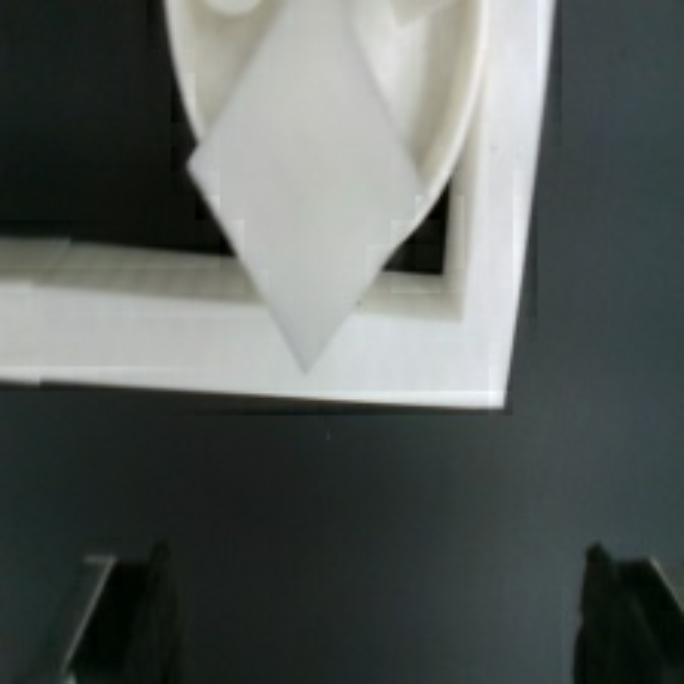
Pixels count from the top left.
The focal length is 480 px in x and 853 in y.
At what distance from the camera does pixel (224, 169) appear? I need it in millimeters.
Approx. 98 mm
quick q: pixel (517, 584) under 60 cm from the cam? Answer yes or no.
Yes
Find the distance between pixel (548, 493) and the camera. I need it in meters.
Approx. 0.233 m
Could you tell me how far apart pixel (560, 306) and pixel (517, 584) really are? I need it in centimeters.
Approx. 8.4 cm
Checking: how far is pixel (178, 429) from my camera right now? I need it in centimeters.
Approx. 21.3 cm
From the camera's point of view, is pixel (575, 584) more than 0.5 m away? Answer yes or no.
No
